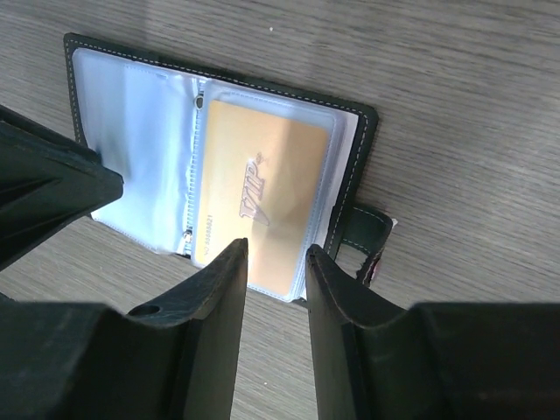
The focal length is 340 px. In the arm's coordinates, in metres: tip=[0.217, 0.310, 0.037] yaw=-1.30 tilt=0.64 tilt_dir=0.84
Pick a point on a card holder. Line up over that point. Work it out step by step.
Card holder: pixel (222, 155)
Where the gripper would land: (285, 239)
Gap right in the image ≈ -0.031 m
Gap up in the image ≈ 0.038 m
Image right, in the arm's axes = (cos(yaw), sin(yaw)) = (cos(-1.30), sin(-1.30)) = (0.267, -0.964)
Image up, in the arm's axes = (-sin(yaw), cos(yaw)) = (0.964, 0.267)
Move = gap right * image right + gap up * image up = -0.031 * (0.267, -0.964) + 0.038 * (0.964, 0.267) = (0.028, 0.040) m
New position = tip + move = (0.217, 0.310) + (0.028, 0.040) = (0.245, 0.350) m
Distance to move = sqrt(0.028^2 + 0.040^2) = 0.049 m
Lined up before the move (within 0.02 m)? 0.049 >= 0.02, so no
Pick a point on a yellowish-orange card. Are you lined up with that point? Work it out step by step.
Yellowish-orange card: pixel (263, 157)
Where the gripper would land: (285, 239)
Gap right in the image ≈ -0.010 m
Gap up in the image ≈ 0.038 m
Image right, in the arm's axes = (cos(yaw), sin(yaw)) = (cos(-1.30), sin(-1.30)) = (0.267, -0.964)
Image up, in the arm's axes = (-sin(yaw), cos(yaw)) = (0.964, 0.267)
Move = gap right * image right + gap up * image up = -0.010 * (0.267, -0.964) + 0.038 * (0.964, 0.267) = (0.034, 0.020) m
New position = tip + move = (0.217, 0.310) + (0.034, 0.020) = (0.251, 0.330) m
Distance to move = sqrt(0.034^2 + 0.020^2) = 0.039 m
Lined up (within 0.02 m)? 0.039 >= 0.02, so no
